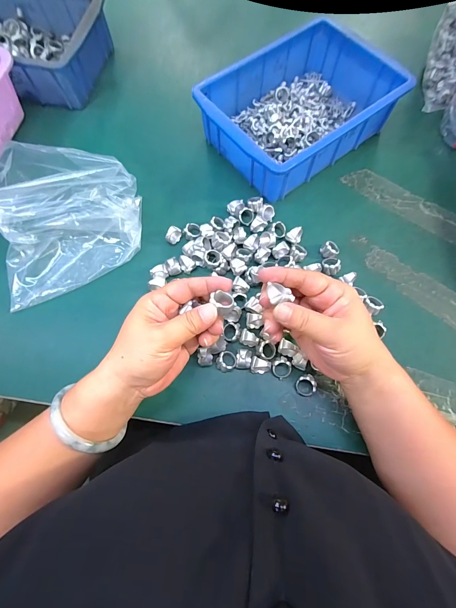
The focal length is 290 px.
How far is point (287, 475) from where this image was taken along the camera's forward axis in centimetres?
19.7

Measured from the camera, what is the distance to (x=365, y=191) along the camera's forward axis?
0.403 meters

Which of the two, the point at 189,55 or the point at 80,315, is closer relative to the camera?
the point at 80,315

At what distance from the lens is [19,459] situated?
9.08 inches

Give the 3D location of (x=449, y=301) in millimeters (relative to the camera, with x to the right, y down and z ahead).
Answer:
(267, -3, 348)

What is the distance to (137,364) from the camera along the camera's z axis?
8.92 inches

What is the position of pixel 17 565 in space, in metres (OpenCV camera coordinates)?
(-0.115, 0.143, 0.159)

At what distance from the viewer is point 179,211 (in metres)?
0.403

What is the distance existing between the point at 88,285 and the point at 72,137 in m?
0.255

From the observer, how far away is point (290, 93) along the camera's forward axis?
0.431 meters

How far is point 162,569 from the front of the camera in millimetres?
147

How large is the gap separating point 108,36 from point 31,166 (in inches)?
11.92

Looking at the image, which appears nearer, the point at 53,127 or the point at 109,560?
the point at 109,560

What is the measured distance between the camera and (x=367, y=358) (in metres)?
0.239

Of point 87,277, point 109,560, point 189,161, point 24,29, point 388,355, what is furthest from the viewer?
point 24,29

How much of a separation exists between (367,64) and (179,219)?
33.7cm

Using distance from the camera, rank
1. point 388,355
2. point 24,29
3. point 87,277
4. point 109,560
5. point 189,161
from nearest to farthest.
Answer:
point 109,560 → point 388,355 → point 87,277 → point 189,161 → point 24,29

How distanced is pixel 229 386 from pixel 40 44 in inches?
24.89

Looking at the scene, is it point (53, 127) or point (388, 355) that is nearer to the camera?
point (388, 355)

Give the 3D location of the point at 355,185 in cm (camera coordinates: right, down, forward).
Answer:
(17.8, -16.6, 40.6)

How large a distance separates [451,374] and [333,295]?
0.650ft

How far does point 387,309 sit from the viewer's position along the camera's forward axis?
1.137 ft

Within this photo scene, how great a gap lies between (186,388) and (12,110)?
476mm
